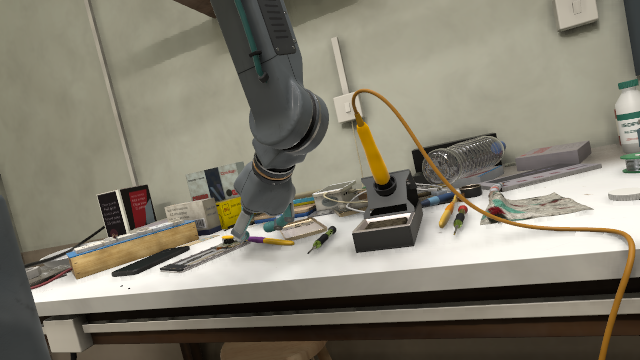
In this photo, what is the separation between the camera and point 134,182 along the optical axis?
1443 mm

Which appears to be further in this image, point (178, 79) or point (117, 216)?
point (178, 79)

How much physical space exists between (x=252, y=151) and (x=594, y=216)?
3.348 ft

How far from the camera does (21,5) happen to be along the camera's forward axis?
5.067 ft

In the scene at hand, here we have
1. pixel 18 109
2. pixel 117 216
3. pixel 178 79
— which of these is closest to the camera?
pixel 117 216

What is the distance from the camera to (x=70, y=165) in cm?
158.0

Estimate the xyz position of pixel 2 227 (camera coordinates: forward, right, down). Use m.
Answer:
(0.146, -0.130, 0.019)

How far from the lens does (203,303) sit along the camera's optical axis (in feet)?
1.527

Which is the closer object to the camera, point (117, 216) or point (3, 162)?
point (117, 216)

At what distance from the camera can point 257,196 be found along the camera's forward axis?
51.0cm

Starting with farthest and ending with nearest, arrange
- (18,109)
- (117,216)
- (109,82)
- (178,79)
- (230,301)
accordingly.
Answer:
(18,109) → (109,82) → (178,79) → (117,216) → (230,301)

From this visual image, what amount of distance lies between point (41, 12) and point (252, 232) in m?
1.500

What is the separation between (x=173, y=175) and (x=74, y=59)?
0.665m

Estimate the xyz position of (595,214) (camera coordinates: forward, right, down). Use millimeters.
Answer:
(400, 308, 39)

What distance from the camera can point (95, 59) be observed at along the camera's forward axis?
144.1 cm

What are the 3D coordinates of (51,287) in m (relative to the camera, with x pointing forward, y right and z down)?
(0.685, -0.514, 0.206)

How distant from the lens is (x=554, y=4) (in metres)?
0.873

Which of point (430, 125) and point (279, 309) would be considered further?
point (430, 125)

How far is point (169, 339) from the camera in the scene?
552mm

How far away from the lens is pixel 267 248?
0.600 m

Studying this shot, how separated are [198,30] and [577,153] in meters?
1.184

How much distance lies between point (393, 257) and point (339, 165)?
749 millimetres

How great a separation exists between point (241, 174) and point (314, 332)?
24.3 cm
